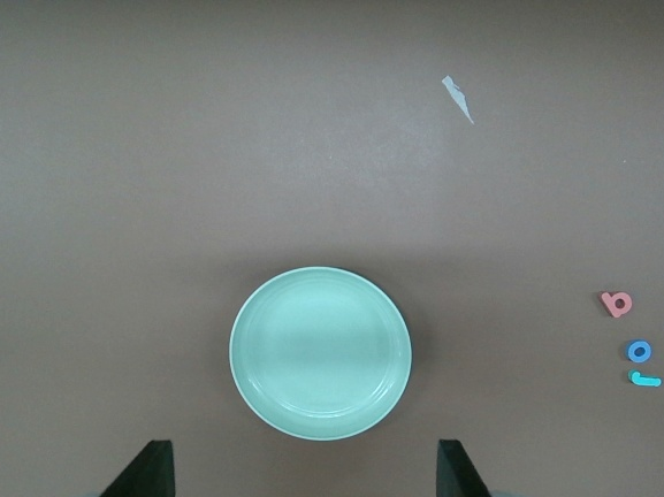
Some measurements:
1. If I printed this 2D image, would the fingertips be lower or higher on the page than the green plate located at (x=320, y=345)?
The fingertips are lower in the 2D image.
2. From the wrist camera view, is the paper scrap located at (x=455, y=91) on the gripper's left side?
no
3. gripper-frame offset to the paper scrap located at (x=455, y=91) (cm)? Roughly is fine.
In the end effector's own frame, reaching the paper scrap located at (x=455, y=91) takes a move of 13 cm to the right, 23 cm up and 31 cm forward.
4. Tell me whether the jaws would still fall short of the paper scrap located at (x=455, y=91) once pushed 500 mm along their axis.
no
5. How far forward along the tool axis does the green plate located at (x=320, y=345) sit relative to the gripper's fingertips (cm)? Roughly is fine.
That'd be 34 cm.
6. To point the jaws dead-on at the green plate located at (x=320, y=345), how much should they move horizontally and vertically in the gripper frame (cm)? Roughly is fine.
Go 1 cm to the left and 4 cm down.
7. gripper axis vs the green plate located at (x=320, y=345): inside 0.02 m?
no
